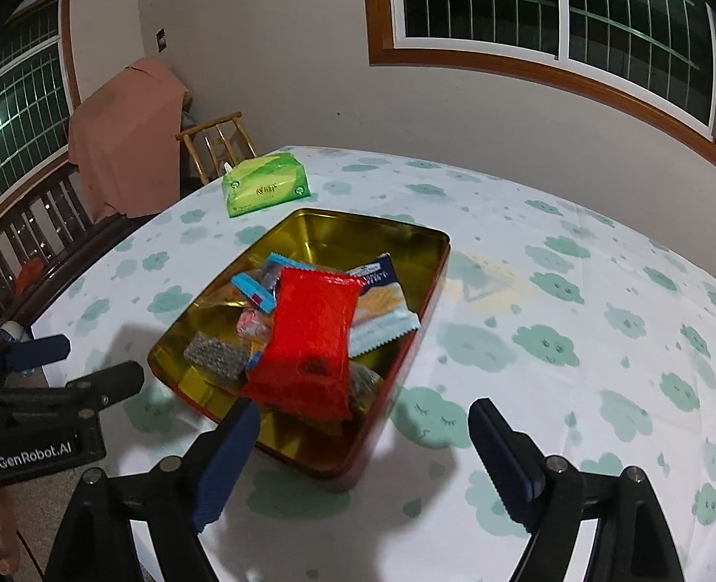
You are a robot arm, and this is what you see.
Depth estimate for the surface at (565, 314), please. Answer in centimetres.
That's 25.6 centimetres.
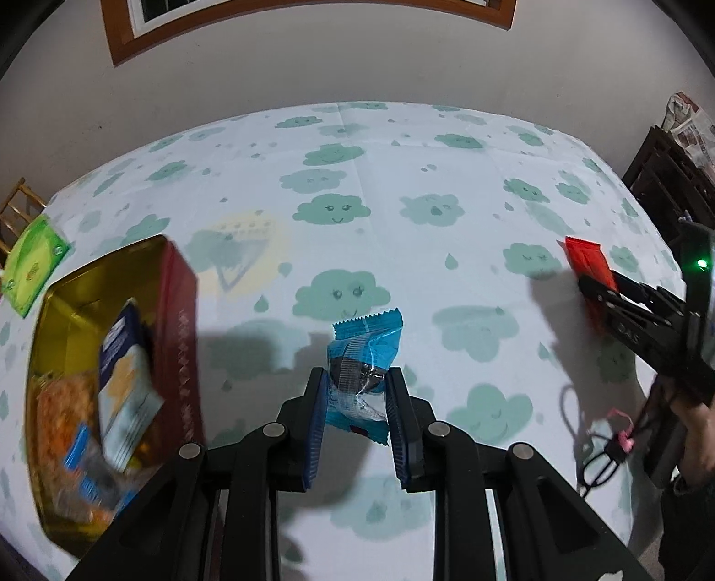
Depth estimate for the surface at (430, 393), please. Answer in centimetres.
That's 16.5 centimetres.
